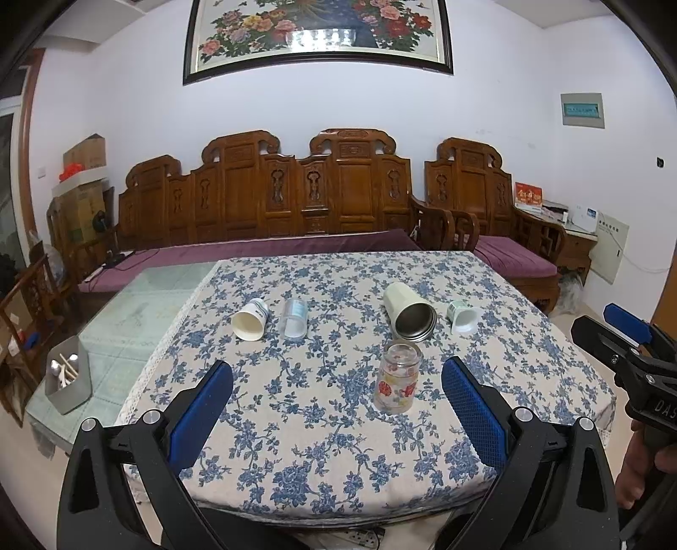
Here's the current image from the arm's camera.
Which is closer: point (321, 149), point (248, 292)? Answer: point (248, 292)
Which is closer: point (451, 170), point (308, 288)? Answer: point (308, 288)
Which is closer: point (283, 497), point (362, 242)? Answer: point (283, 497)
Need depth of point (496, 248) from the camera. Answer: 125cm
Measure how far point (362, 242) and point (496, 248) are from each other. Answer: 77cm
